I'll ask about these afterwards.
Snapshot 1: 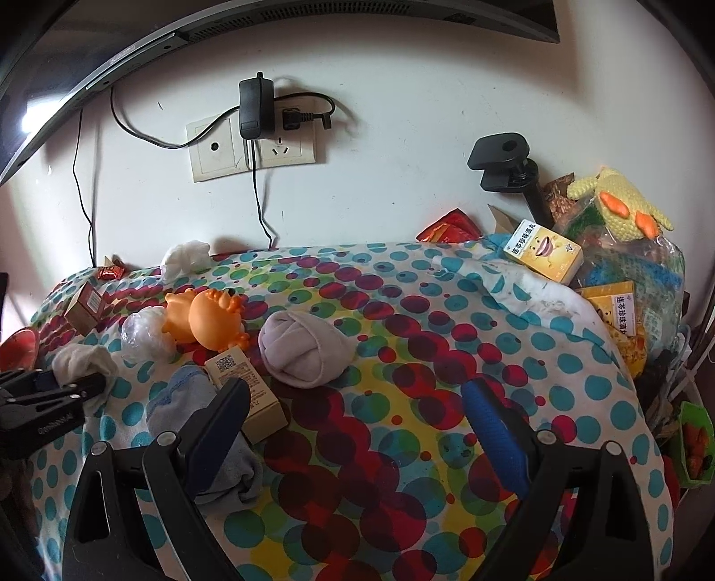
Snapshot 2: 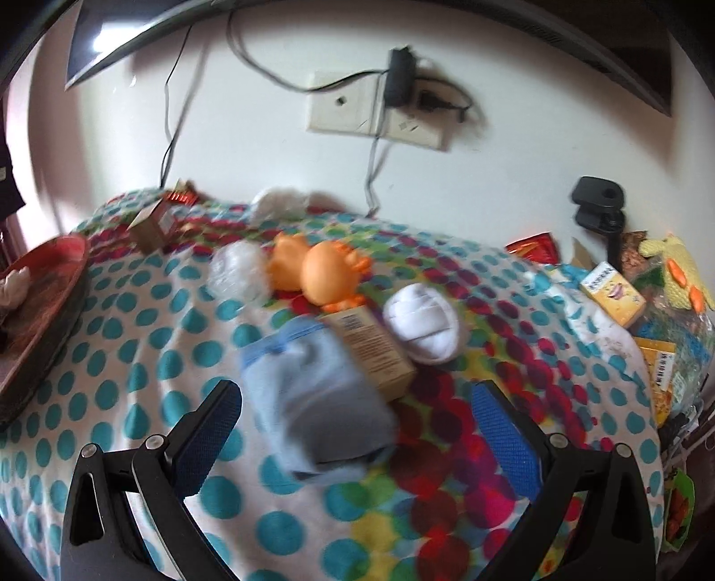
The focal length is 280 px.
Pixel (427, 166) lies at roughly 31.7 cm from the camera.
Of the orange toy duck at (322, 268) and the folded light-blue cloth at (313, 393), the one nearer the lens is the folded light-blue cloth.
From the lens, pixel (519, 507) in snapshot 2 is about 10.6 cm away.
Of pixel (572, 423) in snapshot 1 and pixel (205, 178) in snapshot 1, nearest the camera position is pixel (572, 423) in snapshot 1.
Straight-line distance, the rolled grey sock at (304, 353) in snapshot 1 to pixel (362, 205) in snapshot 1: 24.4 cm.
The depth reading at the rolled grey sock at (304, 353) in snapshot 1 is 17.1 cm.
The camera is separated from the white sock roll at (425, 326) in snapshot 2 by 17.5 cm.
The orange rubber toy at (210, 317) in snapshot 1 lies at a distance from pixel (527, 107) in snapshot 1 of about 46.3 cm.
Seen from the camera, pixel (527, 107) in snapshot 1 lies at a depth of 25.8 cm.
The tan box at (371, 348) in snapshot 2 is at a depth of 16.3 cm.
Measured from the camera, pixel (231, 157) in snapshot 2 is 34.5 cm away.
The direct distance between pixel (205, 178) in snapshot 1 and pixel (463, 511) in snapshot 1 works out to 42.5 cm.
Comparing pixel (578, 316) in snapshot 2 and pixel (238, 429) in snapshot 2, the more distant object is pixel (578, 316) in snapshot 2.
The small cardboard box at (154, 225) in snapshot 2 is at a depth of 23.8 cm.
